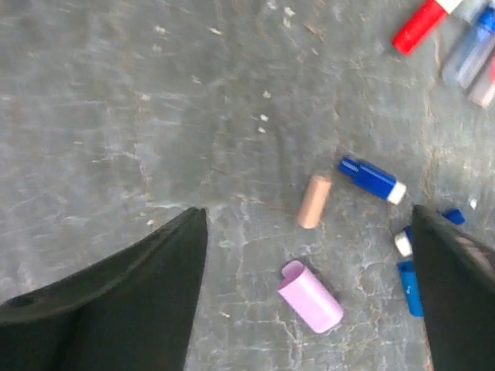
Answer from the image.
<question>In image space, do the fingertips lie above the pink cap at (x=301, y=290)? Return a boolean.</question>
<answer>True</answer>
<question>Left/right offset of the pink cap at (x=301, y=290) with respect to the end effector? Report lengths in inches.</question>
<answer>Left: 0.2 inches</answer>
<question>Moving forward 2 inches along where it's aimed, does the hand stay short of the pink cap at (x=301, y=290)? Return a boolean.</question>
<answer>False</answer>
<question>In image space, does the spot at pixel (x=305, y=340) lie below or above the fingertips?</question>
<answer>Below</answer>
